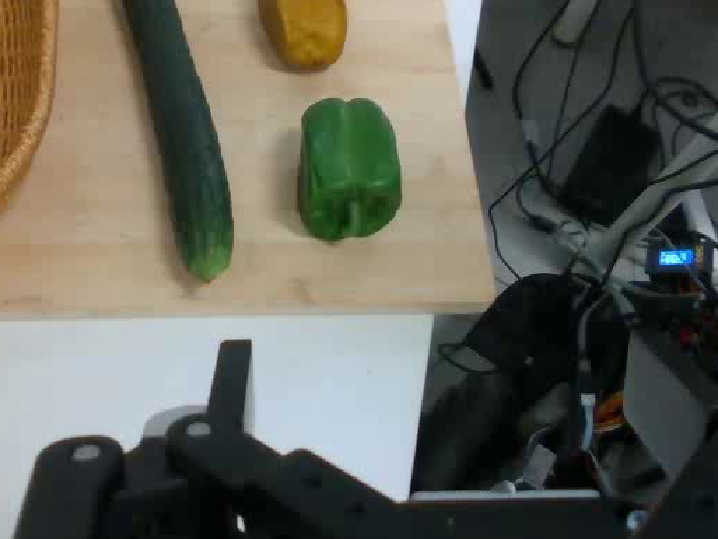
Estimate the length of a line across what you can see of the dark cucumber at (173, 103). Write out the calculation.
True span ≈ 3.7 cm
Edges: (152, 108), (205, 96)
Apparent span = √((205 - 152)² + (108 - 96)²) = 54 px
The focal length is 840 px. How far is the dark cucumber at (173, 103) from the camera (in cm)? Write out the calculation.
Depth = focal length × true span / apparent span = 840 × 3.7 / 54 = 57.6 cm
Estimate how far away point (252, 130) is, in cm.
59.8
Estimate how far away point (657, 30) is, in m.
1.826
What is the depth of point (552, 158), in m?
1.645
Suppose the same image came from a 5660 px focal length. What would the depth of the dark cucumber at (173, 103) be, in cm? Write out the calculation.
Depth = focal length × true span / apparent span = 5660 × 3.7 / 54 = 387.8 cm
